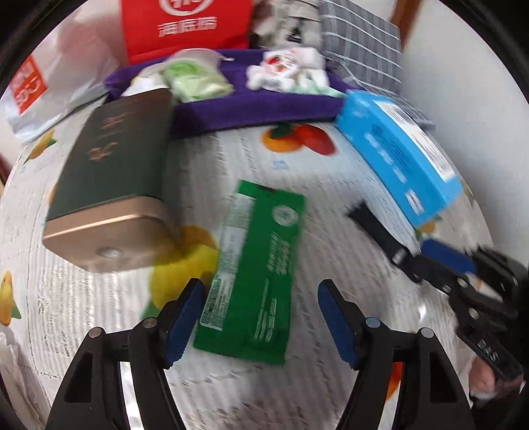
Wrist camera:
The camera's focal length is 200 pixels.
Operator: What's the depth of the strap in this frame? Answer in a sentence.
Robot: I'd estimate 0.163 meters.
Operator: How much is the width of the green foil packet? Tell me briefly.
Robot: The green foil packet: about 0.050 meters.
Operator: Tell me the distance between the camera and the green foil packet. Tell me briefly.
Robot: Looks like 0.128 meters.
